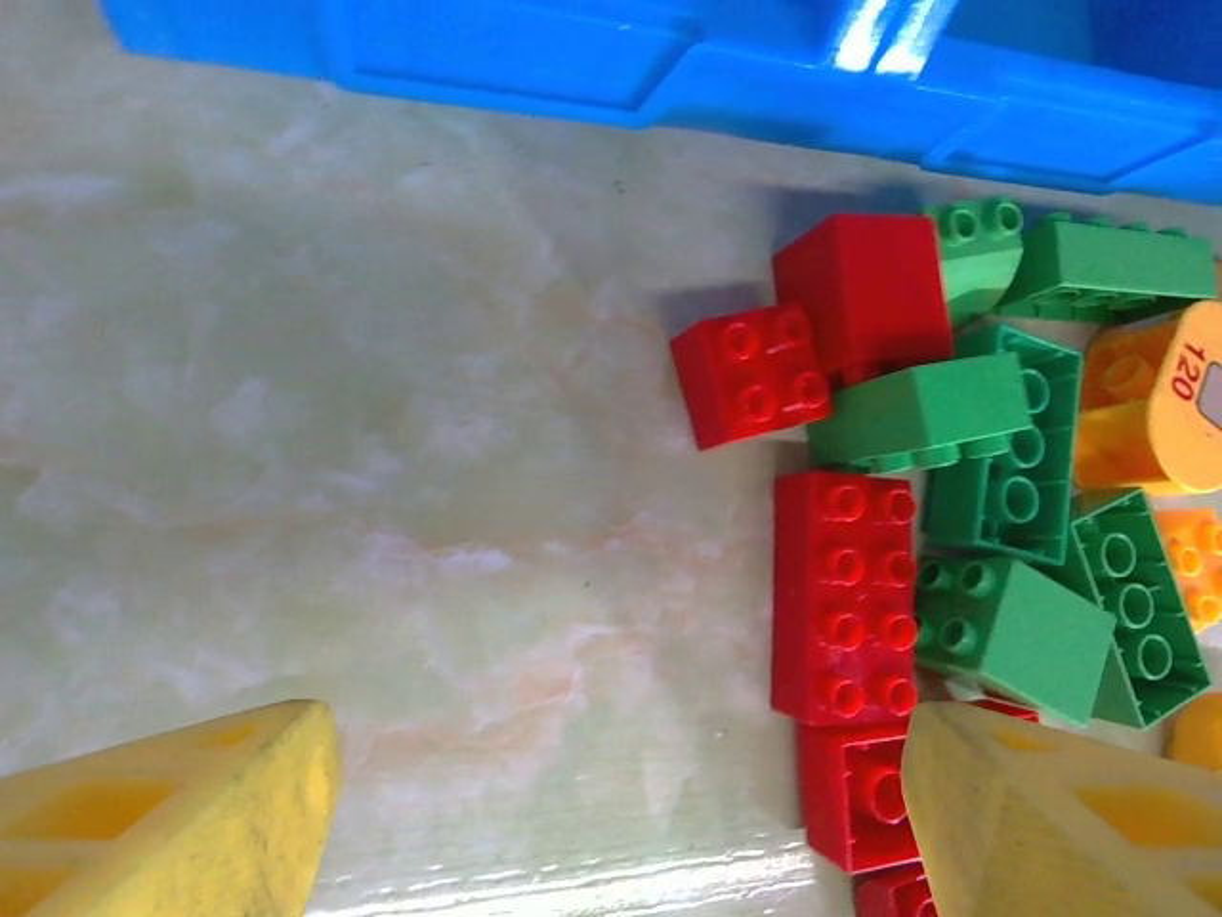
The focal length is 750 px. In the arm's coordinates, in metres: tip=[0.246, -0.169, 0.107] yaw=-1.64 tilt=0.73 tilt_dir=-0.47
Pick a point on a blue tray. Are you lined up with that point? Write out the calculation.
Blue tray: at (1093, 96)
Going straight down, the gripper lands at: (493, 634)
Gap right in the image ≈ 0.136 m
Gap up in the image ≈ 0.135 m
Image right, in the arm's axes = (cos(yaw), sin(yaw)) = (cos(-1.64), sin(-1.64)) = (-0.069, -0.998)
Image up, in the arm's axes = (-sin(yaw), cos(yaw)) = (0.998, -0.069)
Move = gap right · image right + gap up · image up = 0.136 · (-0.069, -0.998) + 0.135 · (0.998, -0.069) = (0.125, -0.145) m
Goal = tip + move = (0.246, -0.169) + (0.125, -0.145) = (0.371, -0.314) m
Distance to move = √(0.125² + (-0.145)²) = 0.191 m
Lined up (within 0.02 m)? 0.191 ≥ 0.02, so no
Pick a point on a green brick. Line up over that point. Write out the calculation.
Green brick: at (1003, 629)
Going straight down, the gripper lands at: (493, 634)
Gap right in the image ≈ 0.125 m
Gap up in the image ≈ 0.002 m
Image right, in the arm's axes = (cos(yaw), sin(yaw)) = (cos(-1.64), sin(-1.64)) = (-0.069, -0.998)
Image up, in the arm's axes = (-sin(yaw), cos(yaw)) = (0.998, -0.069)
Move = gap right · image right + gap up · image up = 0.125 · (-0.069, -0.998) + 0.002 · (0.998, -0.069) = (-0.007, -0.125) m
Goal = tip + move = (0.246, -0.169) + (-0.007, -0.125) = (0.239, -0.294) m
Distance to move = √((-0.007)² + (-0.125)²) = 0.125 m
Already lined up (within 0.02 m)? 0.125 ≥ 0.02, so no
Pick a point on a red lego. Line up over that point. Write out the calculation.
Red lego: at (863, 272)
Going straight down, the gripper lands at: (493, 634)
Gap right in the image ≈ 0.085 m
Gap up in the image ≈ 0.091 m
Image right, in the arm's axes = (cos(yaw), sin(yaw)) = (cos(-1.64), sin(-1.64)) = (-0.069, -0.998)
Image up, in the arm's axes = (-sin(yaw), cos(yaw)) = (0.998, -0.069)
Move = gap right · image right + gap up · image up = 0.085 · (-0.069, -0.998) + 0.091 · (0.998, -0.069) = (0.085, -0.091) m
Goal = tip + move = (0.246, -0.169) + (0.085, -0.091) = (0.331, -0.260) m
Distance to move = √(0.085² + (-0.091)²) = 0.125 m
Already lined up (within 0.02 m)? 0.125 ≥ 0.02, so no
